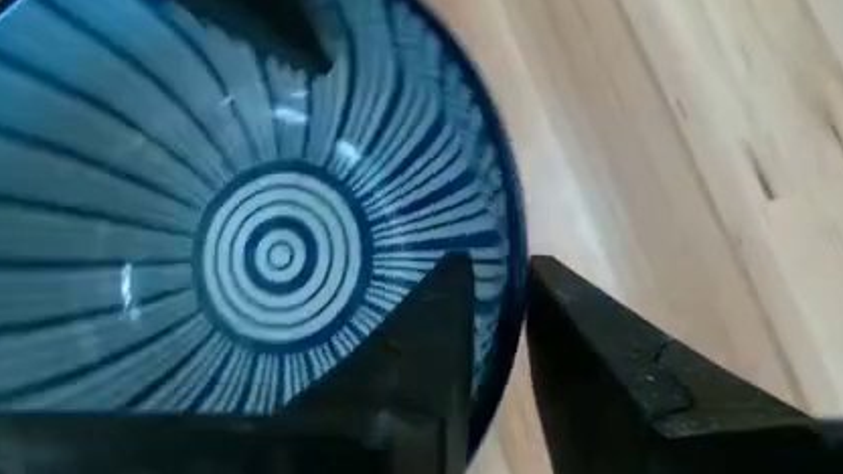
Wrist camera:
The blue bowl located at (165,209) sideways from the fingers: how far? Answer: left: 7.2 cm
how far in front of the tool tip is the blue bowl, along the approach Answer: 3.8 cm
